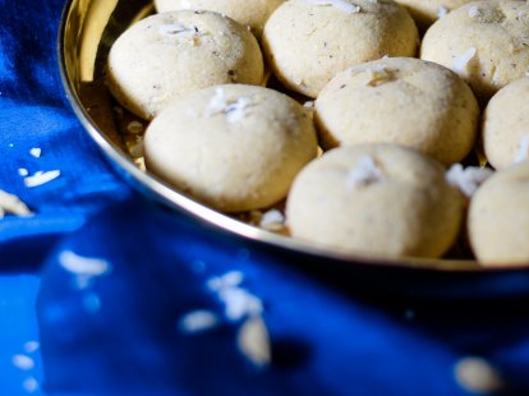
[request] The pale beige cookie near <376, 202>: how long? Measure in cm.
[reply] 4.4 centimetres
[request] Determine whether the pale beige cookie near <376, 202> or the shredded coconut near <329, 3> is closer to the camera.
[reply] the pale beige cookie
